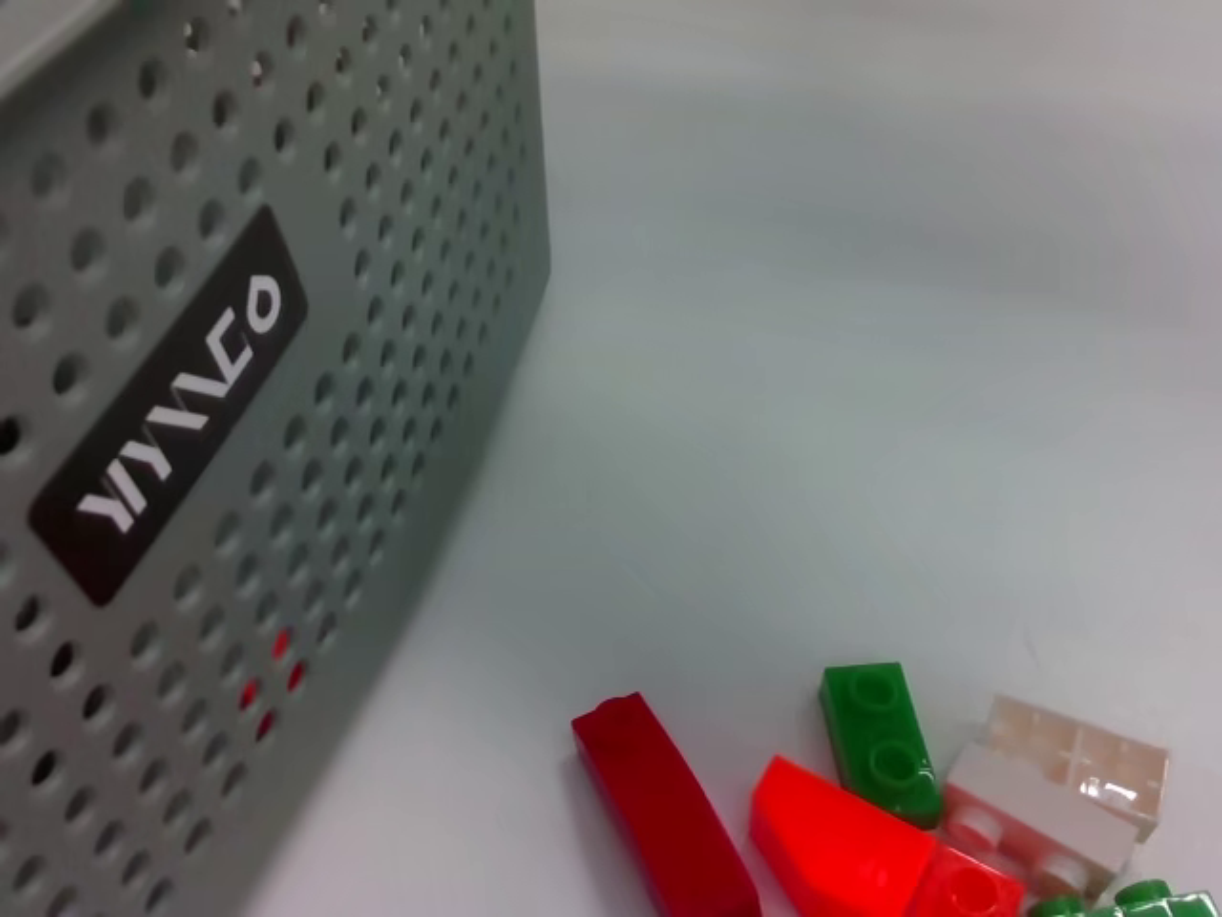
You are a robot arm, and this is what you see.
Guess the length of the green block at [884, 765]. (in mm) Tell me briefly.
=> Around 30 mm long.
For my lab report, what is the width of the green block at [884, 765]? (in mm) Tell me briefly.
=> Close to 16 mm.
